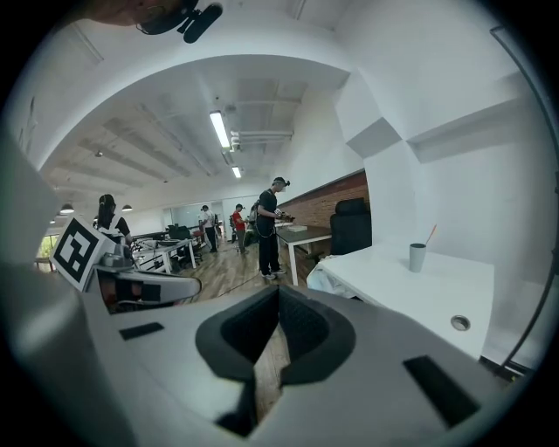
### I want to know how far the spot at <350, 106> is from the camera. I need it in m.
Roughly 0.766 m from the viewpoint.

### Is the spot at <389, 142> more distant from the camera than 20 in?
Yes.

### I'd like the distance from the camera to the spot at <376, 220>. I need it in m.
About 0.955 m from the camera.

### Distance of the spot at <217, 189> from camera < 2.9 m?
No.

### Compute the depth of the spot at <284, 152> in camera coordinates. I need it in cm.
Its depth is about 340.5 cm.

